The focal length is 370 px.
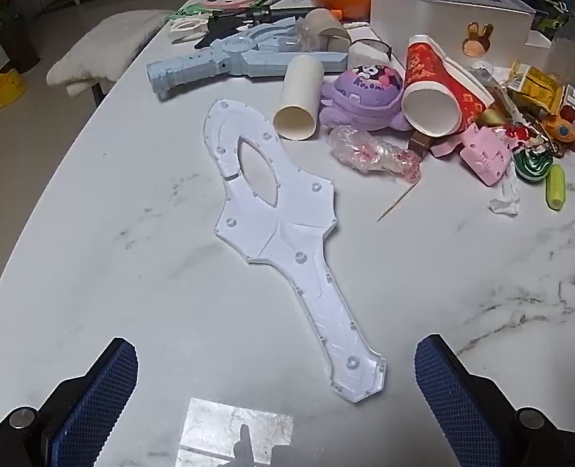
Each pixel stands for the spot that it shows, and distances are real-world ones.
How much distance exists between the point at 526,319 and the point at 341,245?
152mm

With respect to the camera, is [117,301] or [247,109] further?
[247,109]

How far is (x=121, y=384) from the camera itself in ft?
0.31

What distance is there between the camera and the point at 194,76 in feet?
1.26

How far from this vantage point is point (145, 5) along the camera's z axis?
2.49 meters

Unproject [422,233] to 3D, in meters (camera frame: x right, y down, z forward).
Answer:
(0.103, -0.001, 0.273)

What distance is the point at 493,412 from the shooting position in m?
0.07

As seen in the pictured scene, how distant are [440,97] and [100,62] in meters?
1.17

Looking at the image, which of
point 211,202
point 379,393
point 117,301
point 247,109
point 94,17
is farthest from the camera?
point 94,17

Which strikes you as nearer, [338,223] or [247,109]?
[338,223]

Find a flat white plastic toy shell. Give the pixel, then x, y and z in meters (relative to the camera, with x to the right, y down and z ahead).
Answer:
(275,225), at (-0.009, -0.006, 0.278)

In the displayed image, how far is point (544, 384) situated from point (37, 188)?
5.635 feet

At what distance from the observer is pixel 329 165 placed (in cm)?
31.6

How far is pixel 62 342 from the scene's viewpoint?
0.23m

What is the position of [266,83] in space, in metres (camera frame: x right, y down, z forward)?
(-0.023, -0.168, 0.395)

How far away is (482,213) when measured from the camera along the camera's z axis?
282 mm

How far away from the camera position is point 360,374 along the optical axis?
0.688 ft

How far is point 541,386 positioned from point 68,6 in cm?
447.3
